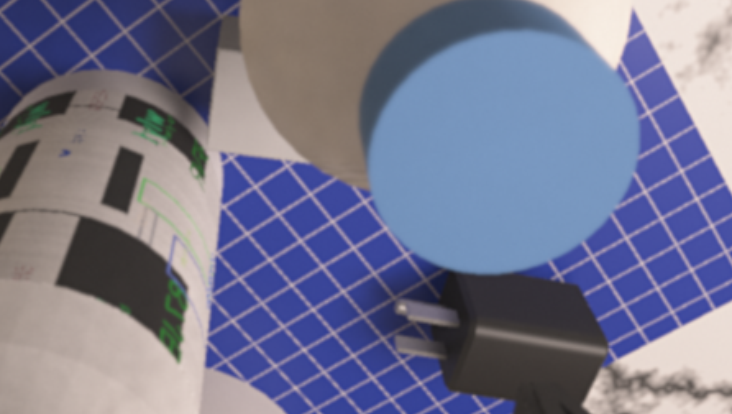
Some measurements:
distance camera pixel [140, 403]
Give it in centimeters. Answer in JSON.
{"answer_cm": 14.8}
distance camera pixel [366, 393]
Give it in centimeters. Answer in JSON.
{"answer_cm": 31.3}
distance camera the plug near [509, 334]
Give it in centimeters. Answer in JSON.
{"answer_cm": 26.2}
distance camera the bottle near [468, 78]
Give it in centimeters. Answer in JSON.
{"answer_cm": 9.3}
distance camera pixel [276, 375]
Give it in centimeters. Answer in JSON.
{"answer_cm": 30.6}
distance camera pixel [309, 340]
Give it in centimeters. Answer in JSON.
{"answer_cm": 30.0}
